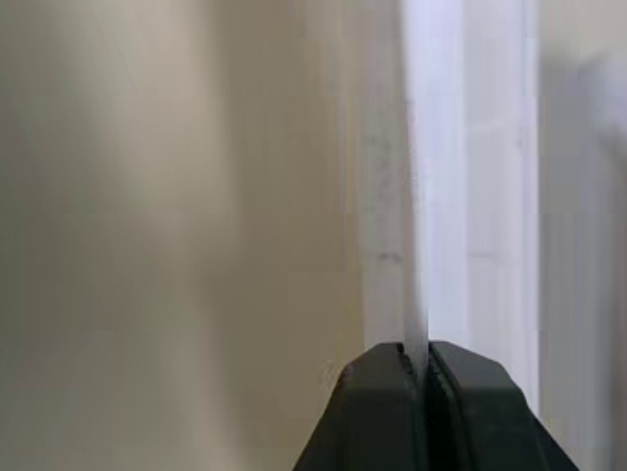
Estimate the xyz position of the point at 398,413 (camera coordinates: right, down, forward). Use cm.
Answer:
(0.9, 1.8, 7.2)

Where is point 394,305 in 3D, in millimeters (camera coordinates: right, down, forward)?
(11, 9, 93)

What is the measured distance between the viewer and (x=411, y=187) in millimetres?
95

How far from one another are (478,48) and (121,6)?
0.206 ft

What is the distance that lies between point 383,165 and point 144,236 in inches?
1.77

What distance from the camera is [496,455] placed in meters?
0.066

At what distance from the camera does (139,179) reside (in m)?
0.123

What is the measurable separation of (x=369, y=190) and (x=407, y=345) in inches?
0.94

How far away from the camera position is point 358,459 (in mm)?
66

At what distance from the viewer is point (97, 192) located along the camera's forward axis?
0.118 metres

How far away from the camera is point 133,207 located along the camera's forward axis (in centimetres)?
12.1

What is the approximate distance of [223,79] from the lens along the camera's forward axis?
14.0cm

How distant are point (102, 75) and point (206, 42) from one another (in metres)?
0.024

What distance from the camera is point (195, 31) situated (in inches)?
5.46

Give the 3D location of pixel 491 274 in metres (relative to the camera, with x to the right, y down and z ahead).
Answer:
(0.033, 0.007, 0.132)

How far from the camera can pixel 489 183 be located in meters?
0.131
